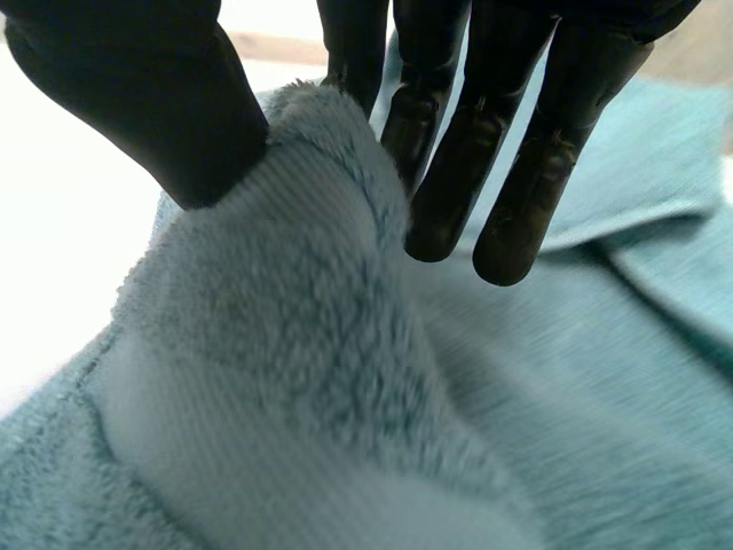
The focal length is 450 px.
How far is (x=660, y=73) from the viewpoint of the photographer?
637 mm

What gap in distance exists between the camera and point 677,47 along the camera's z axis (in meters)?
0.617

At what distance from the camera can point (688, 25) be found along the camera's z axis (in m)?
0.604

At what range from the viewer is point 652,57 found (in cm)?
64.3
